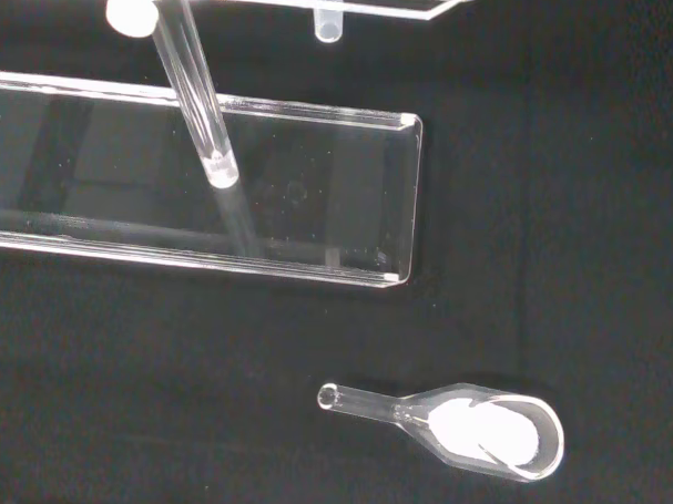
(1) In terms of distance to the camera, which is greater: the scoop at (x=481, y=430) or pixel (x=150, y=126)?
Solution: pixel (x=150, y=126)
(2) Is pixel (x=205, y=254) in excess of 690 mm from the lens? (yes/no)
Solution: no
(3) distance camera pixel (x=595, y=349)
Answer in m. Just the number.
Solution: 0.316
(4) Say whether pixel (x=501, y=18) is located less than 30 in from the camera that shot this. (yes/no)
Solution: yes
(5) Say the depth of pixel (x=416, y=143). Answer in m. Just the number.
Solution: 0.357
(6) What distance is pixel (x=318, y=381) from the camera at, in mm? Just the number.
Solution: 311
